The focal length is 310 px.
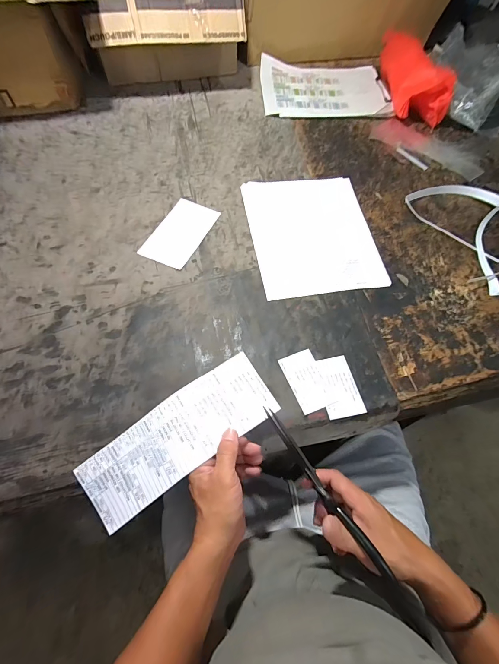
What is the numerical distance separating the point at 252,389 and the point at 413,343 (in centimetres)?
27.5

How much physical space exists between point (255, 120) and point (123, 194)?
1.221 feet

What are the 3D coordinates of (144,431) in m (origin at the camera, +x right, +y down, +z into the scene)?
(-0.130, 0.123, 0.383)

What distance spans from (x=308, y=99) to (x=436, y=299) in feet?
1.975

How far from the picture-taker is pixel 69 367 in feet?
1.467

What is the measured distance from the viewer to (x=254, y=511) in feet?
1.635

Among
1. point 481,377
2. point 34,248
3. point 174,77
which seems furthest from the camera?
point 174,77

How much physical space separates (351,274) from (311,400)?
245 mm

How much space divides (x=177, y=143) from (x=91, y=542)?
48.46 inches

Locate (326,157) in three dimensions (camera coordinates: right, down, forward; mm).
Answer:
(170, -387, 687)

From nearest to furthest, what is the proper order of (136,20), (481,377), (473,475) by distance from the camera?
1. (481,377)
2. (136,20)
3. (473,475)

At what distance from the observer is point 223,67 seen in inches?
30.11

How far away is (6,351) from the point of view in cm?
45.3

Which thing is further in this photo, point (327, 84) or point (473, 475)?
point (473, 475)

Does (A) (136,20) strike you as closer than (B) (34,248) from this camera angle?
No

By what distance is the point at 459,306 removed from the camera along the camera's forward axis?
1.706ft

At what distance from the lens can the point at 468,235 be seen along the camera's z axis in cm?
59.4

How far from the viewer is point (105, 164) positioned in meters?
0.644

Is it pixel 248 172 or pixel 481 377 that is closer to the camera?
pixel 481 377

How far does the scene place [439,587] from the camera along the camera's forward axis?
0.299 metres

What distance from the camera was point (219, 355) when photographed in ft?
1.535

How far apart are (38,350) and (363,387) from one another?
47.8cm

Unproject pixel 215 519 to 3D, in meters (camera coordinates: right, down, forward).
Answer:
(-0.035, 0.196, 0.322)
